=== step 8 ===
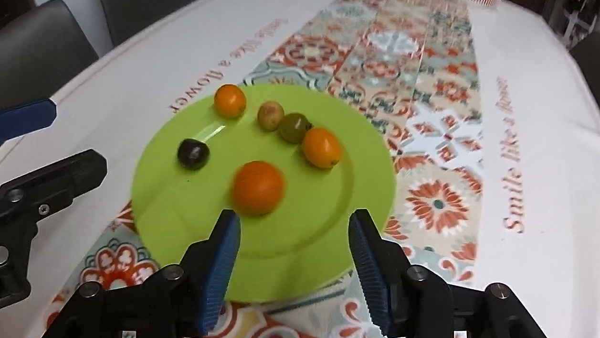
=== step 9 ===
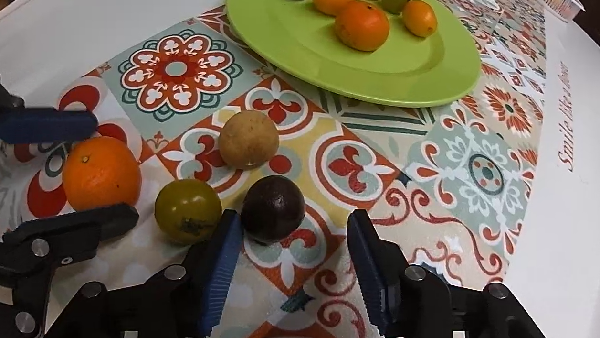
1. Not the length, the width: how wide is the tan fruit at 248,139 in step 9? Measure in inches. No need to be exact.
1 inch
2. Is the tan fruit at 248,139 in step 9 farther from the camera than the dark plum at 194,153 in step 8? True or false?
False
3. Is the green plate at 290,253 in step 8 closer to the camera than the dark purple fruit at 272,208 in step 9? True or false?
False
